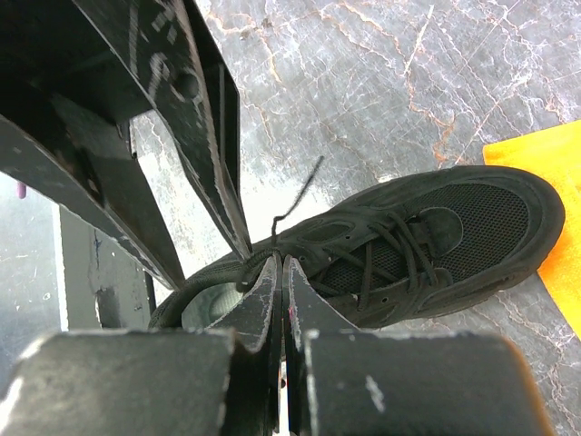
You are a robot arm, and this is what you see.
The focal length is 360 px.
Question: Measuring sideways from the shoe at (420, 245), which edge of the frame, left or right, could a ruler reach only in the longest distance?
Answer: left

Question: If the gripper shifted slightly right, as seen from its camera, would its distance to the shoe become larger or smaller?
Answer: smaller

Question: Which direction, left or right, would you tug the tongue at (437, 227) to get it farther from the middle of the image?
Answer: right

Question: Which way should the wrist camera pan, right or left, to push the tongue out of the image soonest?
Answer: left

